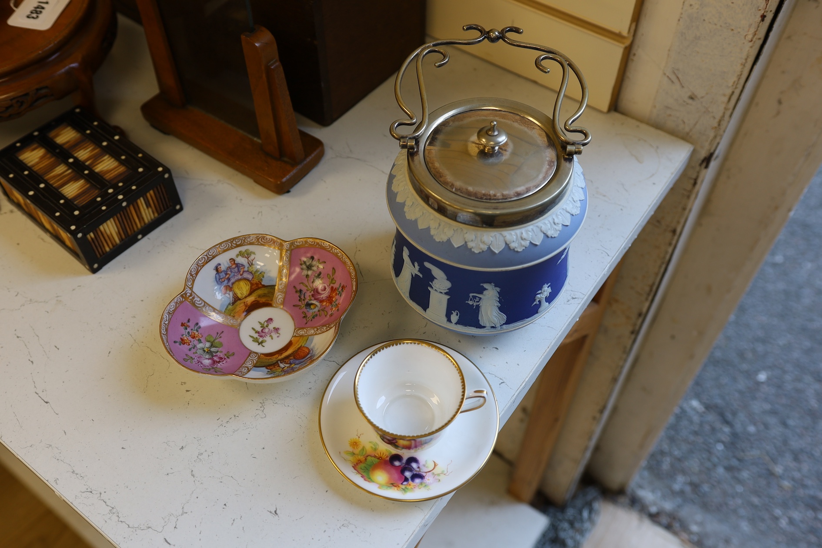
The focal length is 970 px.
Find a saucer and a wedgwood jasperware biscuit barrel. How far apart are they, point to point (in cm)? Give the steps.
Saucer: at (260, 308), depth ≈ 70.8 cm
Wedgwood jasperware biscuit barrel: at (486, 199), depth ≈ 59.7 cm
Offset across the image ≈ 17.2 cm
Depth offset = 70.8 − 59.7 = 11.1 cm
Total distance = √(offset across the image² + depth offset²) = √(17.2² + 11.1²) = 20.5 cm
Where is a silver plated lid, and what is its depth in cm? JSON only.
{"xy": [489, 146], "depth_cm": 61.0}
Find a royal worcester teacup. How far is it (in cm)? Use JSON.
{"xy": [412, 392], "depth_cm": 66.0}
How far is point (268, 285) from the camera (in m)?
0.71
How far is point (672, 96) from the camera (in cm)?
77.6
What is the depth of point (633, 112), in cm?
81.2
